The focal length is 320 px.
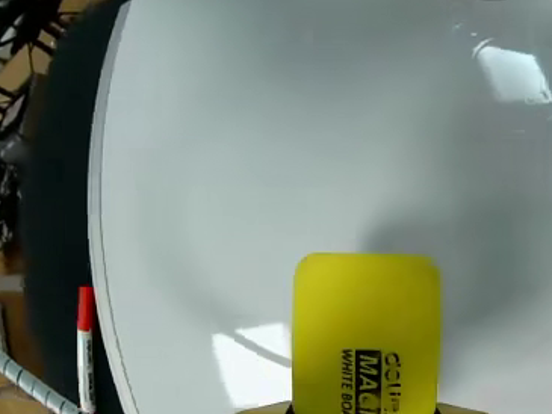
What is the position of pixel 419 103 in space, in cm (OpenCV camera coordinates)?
(9.0, -7.3, 19.0)

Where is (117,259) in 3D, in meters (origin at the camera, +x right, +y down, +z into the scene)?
(-0.128, 0.033, 0.229)

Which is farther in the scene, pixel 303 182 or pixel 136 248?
pixel 136 248

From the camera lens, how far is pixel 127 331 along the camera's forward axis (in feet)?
0.71

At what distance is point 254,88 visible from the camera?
22.4 centimetres

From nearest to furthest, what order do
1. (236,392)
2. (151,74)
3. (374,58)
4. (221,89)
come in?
(236,392) → (374,58) → (221,89) → (151,74)

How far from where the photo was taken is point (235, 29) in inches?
9.65

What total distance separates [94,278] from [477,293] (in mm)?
286

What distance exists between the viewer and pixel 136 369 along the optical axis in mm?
208

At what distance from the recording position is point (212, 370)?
191mm

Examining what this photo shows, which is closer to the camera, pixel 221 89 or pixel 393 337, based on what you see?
pixel 393 337

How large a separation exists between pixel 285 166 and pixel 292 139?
0.02m

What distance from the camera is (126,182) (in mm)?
240

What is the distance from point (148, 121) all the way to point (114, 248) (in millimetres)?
103

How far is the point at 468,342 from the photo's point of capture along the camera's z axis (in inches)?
5.97

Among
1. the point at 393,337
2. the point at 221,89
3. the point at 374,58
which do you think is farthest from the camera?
the point at 221,89

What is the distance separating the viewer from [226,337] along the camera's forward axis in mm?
193

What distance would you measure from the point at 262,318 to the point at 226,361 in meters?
0.04

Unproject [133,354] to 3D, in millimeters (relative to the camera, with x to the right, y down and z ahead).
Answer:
(-117, 103, 211)

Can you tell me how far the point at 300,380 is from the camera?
0.08 metres

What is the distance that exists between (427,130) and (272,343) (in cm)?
16.7

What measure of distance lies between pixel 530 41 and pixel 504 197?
153mm

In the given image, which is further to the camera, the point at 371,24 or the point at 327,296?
the point at 371,24
